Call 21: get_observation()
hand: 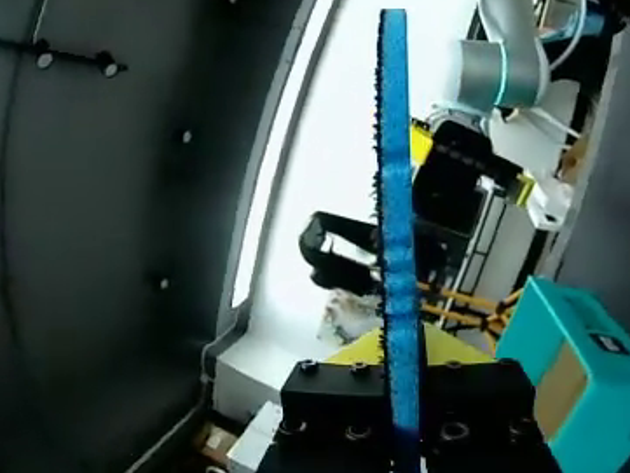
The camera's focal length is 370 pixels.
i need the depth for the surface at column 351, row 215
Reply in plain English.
The surface at column 351, row 215 appears at a camera distance of 3.31 metres.
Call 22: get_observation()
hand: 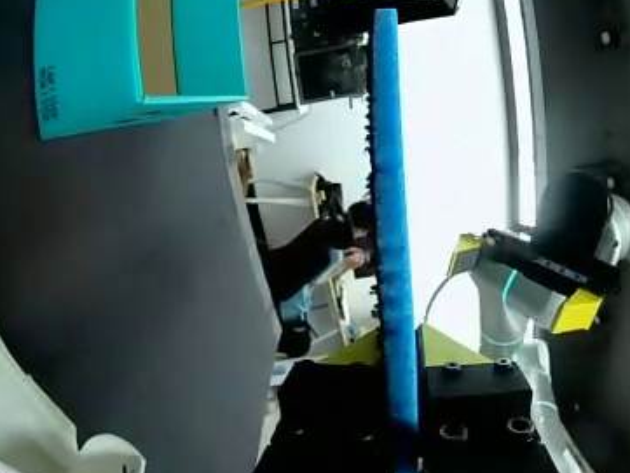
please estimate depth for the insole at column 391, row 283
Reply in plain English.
The distance from the camera to the insole at column 391, row 283 is 0.07 metres.
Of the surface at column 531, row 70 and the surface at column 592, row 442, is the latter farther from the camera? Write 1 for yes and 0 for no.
1
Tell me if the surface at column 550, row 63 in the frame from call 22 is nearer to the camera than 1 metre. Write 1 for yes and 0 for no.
0
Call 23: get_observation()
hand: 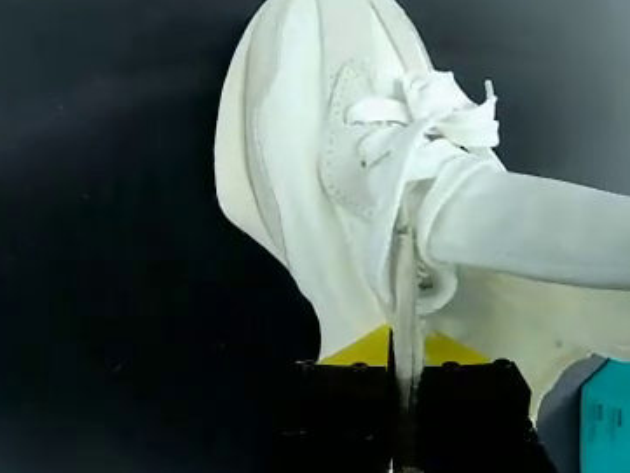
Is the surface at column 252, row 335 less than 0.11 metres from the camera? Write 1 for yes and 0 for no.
0
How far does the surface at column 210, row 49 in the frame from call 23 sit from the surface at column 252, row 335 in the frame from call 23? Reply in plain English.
The surface at column 210, row 49 in the frame from call 23 lies at a distance from the surface at column 252, row 335 in the frame from call 23 of about 0.15 metres.
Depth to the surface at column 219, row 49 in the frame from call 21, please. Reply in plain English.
The distance from the camera to the surface at column 219, row 49 in the frame from call 21 is 3.02 metres.
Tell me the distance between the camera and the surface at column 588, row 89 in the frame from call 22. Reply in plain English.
The distance between the lens and the surface at column 588, row 89 in the frame from call 22 is 2.30 metres.
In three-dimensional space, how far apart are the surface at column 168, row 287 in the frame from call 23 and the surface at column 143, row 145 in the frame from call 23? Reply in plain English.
Going straight from the surface at column 168, row 287 in the frame from call 23 to the surface at column 143, row 145 in the frame from call 23 covers 0.07 metres.
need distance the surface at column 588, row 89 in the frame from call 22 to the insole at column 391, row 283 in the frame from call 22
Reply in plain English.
The straight-line distance between the surface at column 588, row 89 in the frame from call 22 and the insole at column 391, row 283 in the frame from call 22 is 3.41 metres.
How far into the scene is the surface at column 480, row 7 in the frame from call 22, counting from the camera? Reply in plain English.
The distance from the camera to the surface at column 480, row 7 in the frame from call 22 is 2.53 metres.
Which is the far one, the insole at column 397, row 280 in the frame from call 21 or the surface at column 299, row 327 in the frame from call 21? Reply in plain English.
Between the insole at column 397, row 280 in the frame from call 21 and the surface at column 299, row 327 in the frame from call 21, the greater distance from the camera belongs to the surface at column 299, row 327 in the frame from call 21.
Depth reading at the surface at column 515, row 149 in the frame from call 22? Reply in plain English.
The depth at the surface at column 515, row 149 in the frame from call 22 is 2.85 metres.
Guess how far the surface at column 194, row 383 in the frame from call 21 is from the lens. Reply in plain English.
The photo places the surface at column 194, row 383 in the frame from call 21 at a depth of 3.78 metres.
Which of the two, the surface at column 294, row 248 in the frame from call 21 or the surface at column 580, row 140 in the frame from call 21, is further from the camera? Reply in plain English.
Between the surface at column 294, row 248 in the frame from call 21 and the surface at column 580, row 140 in the frame from call 21, the greater distance from the camera belongs to the surface at column 294, row 248 in the frame from call 21.
